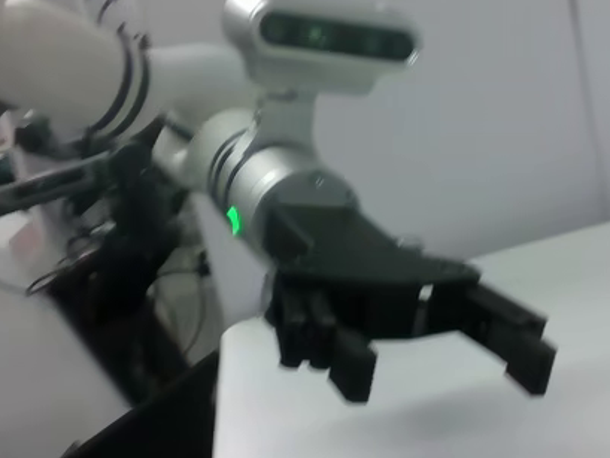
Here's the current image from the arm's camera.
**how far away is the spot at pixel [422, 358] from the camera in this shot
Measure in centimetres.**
Its depth is about 65.2 centimetres.

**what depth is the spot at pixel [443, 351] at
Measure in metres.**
The depth is 0.657 metres.

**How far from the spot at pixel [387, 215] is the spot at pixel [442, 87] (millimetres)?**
Around 139 millimetres, point to point.

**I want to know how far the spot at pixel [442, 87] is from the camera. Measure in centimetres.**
Depth: 88.5 centimetres.

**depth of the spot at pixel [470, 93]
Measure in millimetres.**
About 886 millimetres.

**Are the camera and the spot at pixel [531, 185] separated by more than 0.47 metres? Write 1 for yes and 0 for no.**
1

